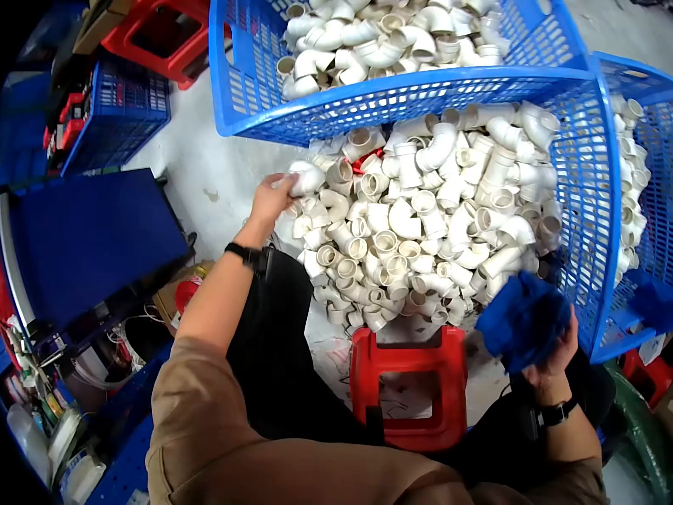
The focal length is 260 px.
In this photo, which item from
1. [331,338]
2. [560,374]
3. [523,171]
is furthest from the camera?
[331,338]

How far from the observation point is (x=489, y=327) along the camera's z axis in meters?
0.330

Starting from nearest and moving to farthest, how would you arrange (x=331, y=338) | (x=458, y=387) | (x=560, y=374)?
(x=560, y=374) → (x=458, y=387) → (x=331, y=338)

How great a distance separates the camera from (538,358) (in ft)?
0.841

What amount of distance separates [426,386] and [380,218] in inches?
31.17

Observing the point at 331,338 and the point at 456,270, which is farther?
the point at 331,338

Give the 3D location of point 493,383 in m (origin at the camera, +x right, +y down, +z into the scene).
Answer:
(0.692, 0.606, 0.910)

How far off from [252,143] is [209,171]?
0.211m

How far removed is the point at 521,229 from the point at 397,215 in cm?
31.6

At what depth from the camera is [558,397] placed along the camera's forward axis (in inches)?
9.06

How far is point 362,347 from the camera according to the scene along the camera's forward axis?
2.816ft

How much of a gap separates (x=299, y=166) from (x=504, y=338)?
0.510 m

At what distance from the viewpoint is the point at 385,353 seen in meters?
0.770

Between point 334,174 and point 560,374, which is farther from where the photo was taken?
point 334,174

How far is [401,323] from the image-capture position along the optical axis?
0.882 m

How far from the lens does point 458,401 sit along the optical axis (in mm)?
569

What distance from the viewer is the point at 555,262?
58.5 cm

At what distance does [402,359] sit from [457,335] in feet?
0.804

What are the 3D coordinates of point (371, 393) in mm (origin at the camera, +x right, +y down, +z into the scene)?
(86, 382, 624)

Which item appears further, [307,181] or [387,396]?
[387,396]

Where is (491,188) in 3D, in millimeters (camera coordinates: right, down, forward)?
(351, -149, 504)

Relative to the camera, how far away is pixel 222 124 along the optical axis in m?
0.363

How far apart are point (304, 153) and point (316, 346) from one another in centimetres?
70.4
